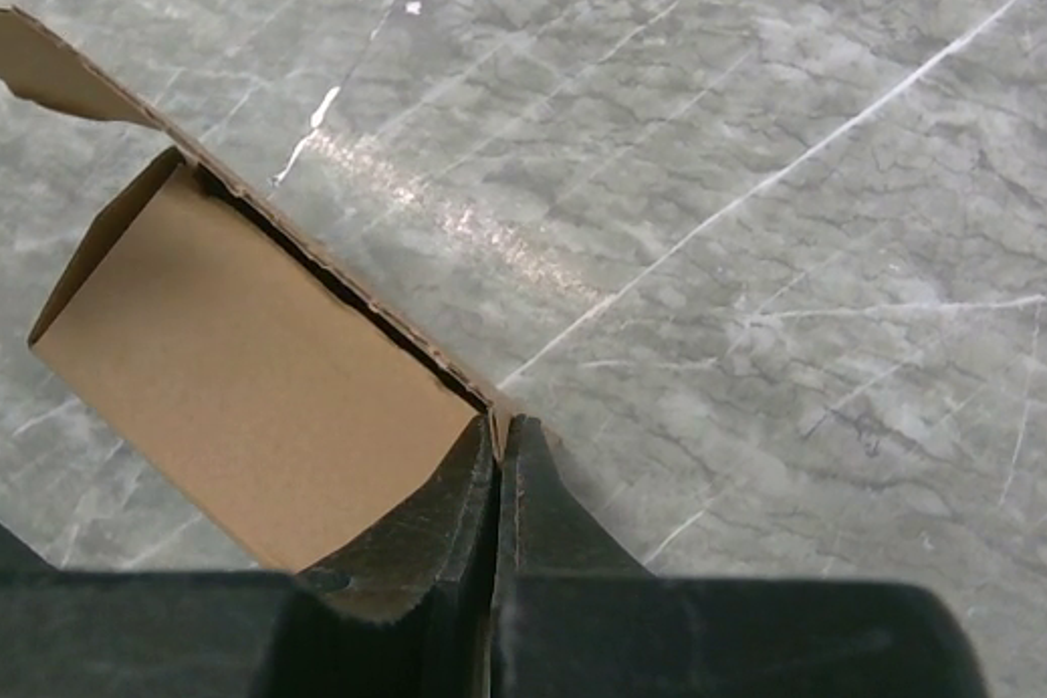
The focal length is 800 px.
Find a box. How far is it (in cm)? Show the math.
Pixel: (299, 408)
Edge pixels: (82, 398), (253, 194)
Size in pixels = sqrt((253 - 82)^2 + (398 - 194)^2) = 266 px
Physical size: about 6.4 cm
Distance = focal length * physical size / size in pixels = 800 * 6.4 / 266 = 19.2 cm
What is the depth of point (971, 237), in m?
0.26
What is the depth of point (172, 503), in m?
0.29
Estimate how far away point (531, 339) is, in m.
0.28
